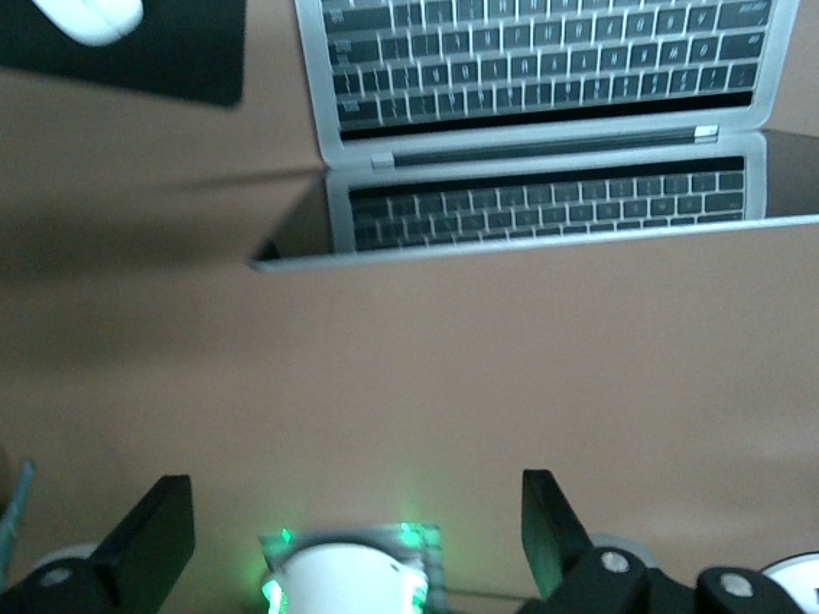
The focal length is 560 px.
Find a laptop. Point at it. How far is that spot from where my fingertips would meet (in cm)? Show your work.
Where the fingertips would meet: at (360, 485), depth ≈ 16.4 cm
Laptop: at (527, 83), depth ≈ 35.8 cm
Forward = object depth − fingertip depth = 35.8 − 16.4 = 19.4 cm
Right of the fingertips ≈ 9.5 cm
Down from the fingertips ≈ -18.4 cm
Total distance = √(forward² + right² + down²) = √(19.4² + 9.5² + (-18.4)²) = 28.4 cm
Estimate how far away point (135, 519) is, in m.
0.125
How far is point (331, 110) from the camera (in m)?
0.367
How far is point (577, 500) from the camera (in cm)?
58.5
